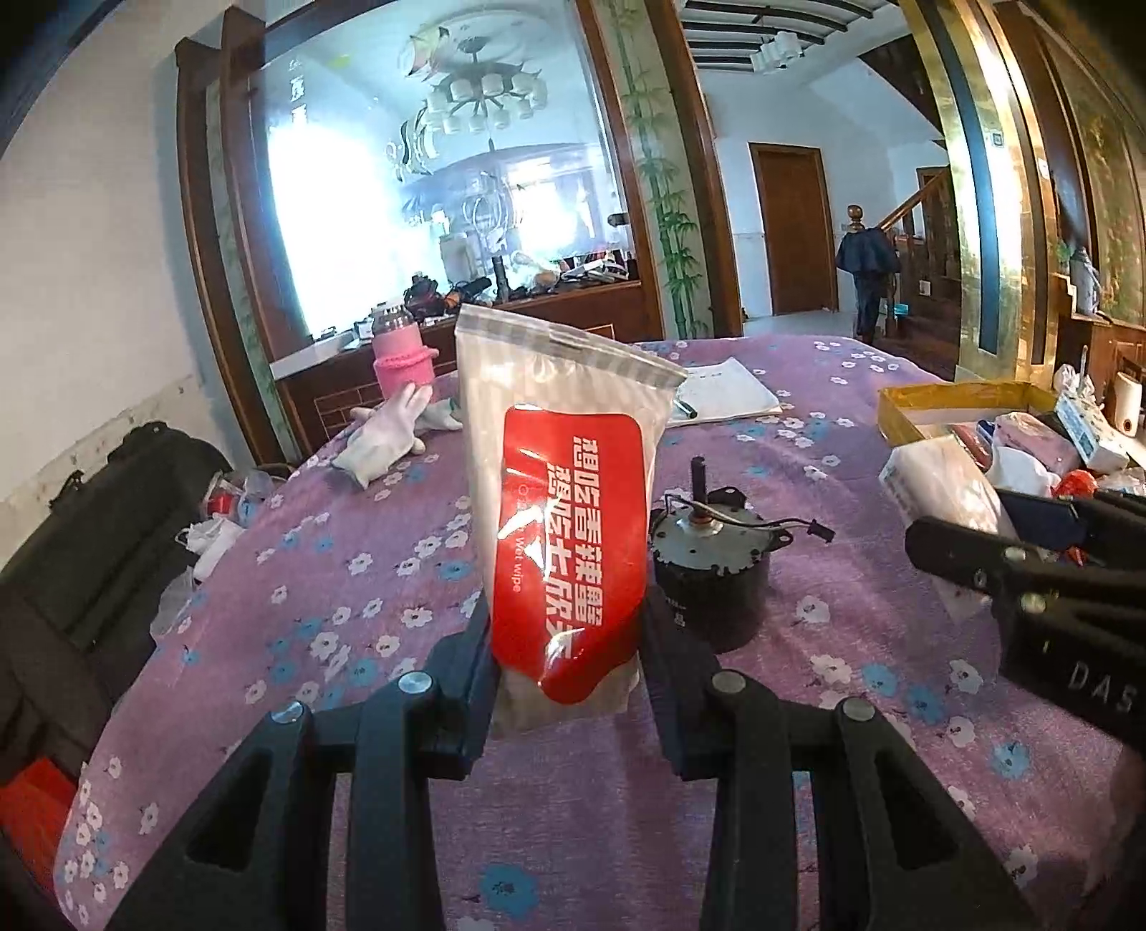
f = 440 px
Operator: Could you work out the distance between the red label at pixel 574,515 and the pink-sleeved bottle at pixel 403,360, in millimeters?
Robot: 500 mm
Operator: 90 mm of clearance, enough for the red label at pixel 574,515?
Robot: Yes
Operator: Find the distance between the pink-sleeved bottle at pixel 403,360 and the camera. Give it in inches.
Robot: 20.8 in
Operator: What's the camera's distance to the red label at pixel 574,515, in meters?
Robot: 0.111 m
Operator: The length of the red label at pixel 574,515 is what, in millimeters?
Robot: 76 mm
